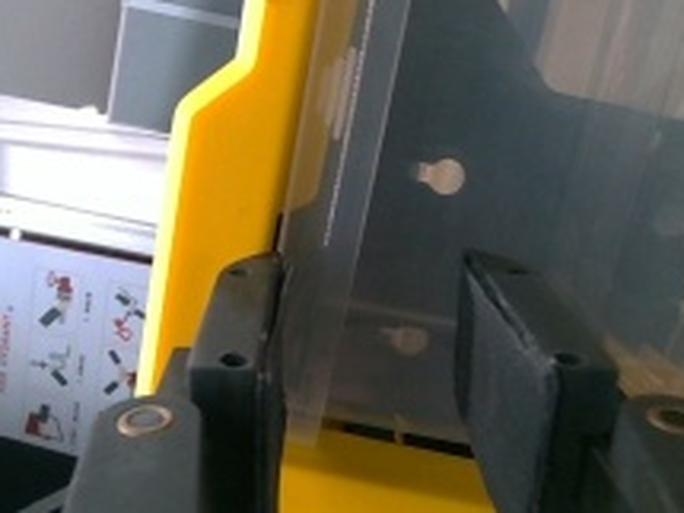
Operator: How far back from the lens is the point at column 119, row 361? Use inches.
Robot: Roughly 51.4 inches from the viewpoint.
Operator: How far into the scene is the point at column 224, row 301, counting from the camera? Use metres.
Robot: Somewhere near 0.080 metres.
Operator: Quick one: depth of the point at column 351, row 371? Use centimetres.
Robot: The point at column 351, row 371 sits about 10.5 centimetres away.
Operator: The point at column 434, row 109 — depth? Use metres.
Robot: I'd say 0.100 metres.
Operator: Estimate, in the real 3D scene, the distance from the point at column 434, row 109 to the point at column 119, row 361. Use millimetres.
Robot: Around 1304 millimetres, point to point.
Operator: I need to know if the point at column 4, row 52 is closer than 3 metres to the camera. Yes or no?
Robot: Yes
